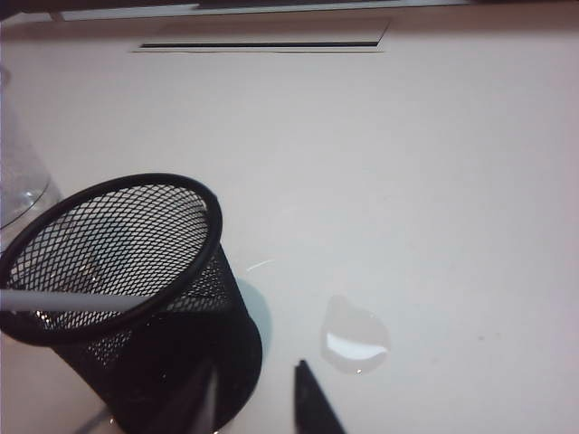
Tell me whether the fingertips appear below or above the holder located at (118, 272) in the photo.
below
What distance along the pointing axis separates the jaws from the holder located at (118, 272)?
108 millimetres
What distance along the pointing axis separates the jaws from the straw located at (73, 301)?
53 millimetres
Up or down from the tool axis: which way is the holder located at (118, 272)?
down
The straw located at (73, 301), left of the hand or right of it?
left
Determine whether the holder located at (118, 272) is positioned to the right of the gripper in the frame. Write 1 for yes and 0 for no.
0
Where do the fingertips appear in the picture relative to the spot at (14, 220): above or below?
below
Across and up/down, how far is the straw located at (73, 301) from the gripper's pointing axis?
left by 76 millimetres, then down by 28 millimetres
